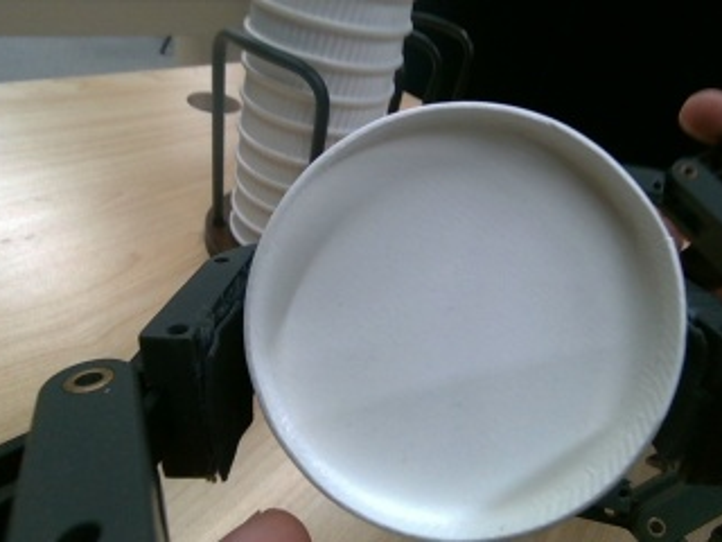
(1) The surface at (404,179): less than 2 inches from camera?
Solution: No.
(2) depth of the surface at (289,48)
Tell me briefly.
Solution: The surface at (289,48) is at a depth of 8.4 inches.
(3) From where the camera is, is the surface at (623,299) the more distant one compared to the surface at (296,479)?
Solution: No.
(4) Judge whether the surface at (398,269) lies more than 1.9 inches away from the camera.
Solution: Yes.
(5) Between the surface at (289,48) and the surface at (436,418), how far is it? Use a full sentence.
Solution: The actual distance between the surface at (436,418) and the surface at (289,48) is close to 7.2 inches.
